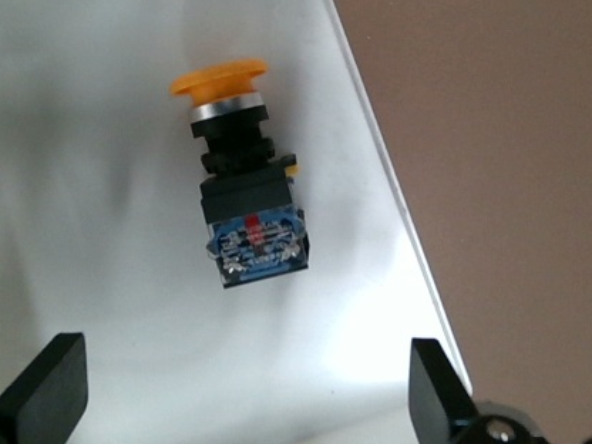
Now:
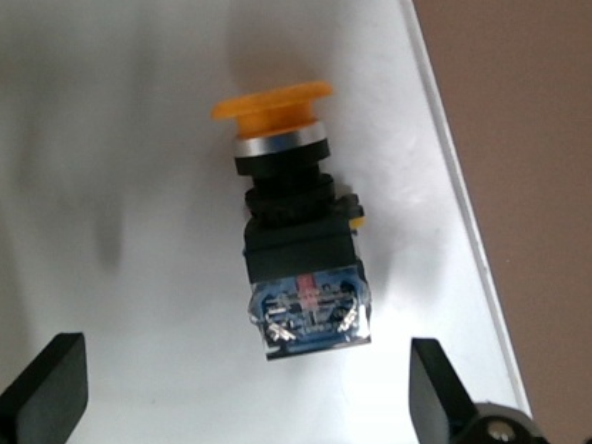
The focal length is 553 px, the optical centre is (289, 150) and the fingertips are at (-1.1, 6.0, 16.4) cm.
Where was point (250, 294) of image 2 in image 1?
[208, 234]
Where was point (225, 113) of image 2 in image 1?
[180, 85]
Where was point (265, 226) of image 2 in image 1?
[217, 177]
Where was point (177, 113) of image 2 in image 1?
[144, 95]
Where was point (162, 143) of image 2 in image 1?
[133, 120]
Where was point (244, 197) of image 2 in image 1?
[200, 159]
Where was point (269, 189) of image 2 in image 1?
[218, 146]
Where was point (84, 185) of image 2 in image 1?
[70, 169]
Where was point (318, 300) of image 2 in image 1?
[262, 235]
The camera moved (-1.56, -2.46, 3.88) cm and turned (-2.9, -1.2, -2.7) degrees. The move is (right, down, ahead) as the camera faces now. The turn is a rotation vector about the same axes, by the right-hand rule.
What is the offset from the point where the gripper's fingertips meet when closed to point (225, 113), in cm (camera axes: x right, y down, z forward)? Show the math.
Match in image 1: (180, 85)
Lens distortion: small
With the camera's turn undone = (180, 85) rotated by (2.9, 1.2, 2.7) degrees = (195, 52)
Shift in y = 52 - 113 = -61 px
Pixels from centre = 52 - 150 = -98 px
Depth = (focal length * move down - pixels from centre * move ahead) / shift = (553 * (-2.46) - (-98) * 3.88) / (-61) = (-1360.38 - (-380.24)) / (-61) = -980.14 / (-61) = 16.1 cm
Right of the camera = (x - centre x) * depth / focal length = (225 - 289) * 16.1 / 553 = -1.9 cm
Down from the camera = (y - centre y) * depth / focal length = (113 - 150) * 16.1 / 553 = -1.1 cm
From the fingertips = (right, down, depth) - fingertips = (-1.9, -1.1, 16.1) - (-1.1, 6.0, 16.4) = (-0.8, -7.1, -0.3) cm
If I closed now, would that point be between the fingertips? no
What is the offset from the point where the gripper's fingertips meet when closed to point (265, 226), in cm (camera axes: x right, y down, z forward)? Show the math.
Match in image 1: (217, 177)
Lens distortion: small
With the camera's turn undone = (217, 177) rotated by (2.9, 1.2, 2.7) degrees = (228, 146)
Shift in y = 146 - 226 = -80 px
Pixels from centre = 146 - 150 = -4 px
Depth = (focal length * move down - pixels from centre * move ahead) / shift = (553 * (-2.46) - (-4) * 3.88) / (-80) = (-1360.38 - (-15.52)) / (-80) = -1344.86 / (-80) = 16.8 cm
Right of the camera = (x - centre x) * depth / focal length = (265 - 289) * 16.8 / 553 = -0.7 cm
Down from the camera = (y - centre y) * depth / focal length = (226 - 150) * 16.8 / 553 = 2.3 cm
From the fingertips = (right, down, depth) - fingertips = (-0.7, 2.3, 16.8) - (-1.1, 6.0, 16.4) = (0.4, -3.7, 0.4) cm
If I closed now, would that point be between the fingertips? no
